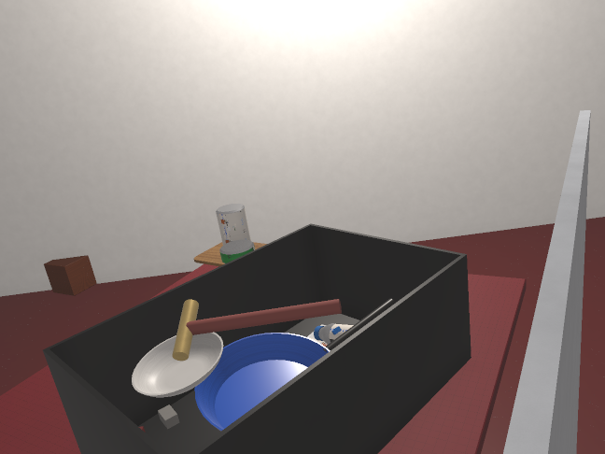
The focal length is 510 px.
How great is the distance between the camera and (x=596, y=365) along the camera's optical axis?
7.158ft

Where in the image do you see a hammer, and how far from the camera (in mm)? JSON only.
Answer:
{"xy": [242, 320], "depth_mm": 861}

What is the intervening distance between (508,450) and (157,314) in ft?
2.532

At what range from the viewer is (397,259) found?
39.89 inches

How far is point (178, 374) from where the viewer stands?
33.53 inches

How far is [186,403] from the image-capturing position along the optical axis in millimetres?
976

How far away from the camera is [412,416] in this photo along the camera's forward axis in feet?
2.766

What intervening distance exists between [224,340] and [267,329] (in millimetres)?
114

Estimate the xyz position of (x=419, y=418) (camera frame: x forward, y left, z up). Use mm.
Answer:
(842, -197, -322)

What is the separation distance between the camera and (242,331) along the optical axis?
3.524 feet

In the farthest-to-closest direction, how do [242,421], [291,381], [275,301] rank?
[275,301] > [291,381] > [242,421]

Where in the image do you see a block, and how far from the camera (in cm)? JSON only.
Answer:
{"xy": [168, 417], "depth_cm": 91.5}

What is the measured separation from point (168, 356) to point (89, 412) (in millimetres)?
184

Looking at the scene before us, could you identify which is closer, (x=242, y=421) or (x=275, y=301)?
(x=242, y=421)

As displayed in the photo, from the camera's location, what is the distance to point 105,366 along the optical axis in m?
0.875

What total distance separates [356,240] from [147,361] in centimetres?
47.5

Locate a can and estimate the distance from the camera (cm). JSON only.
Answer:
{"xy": [235, 249], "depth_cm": 122.5}

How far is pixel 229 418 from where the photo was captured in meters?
0.810

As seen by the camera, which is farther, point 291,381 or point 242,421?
point 291,381

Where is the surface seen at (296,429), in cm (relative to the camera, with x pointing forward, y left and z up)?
(64.4, 0.7, -25.8)
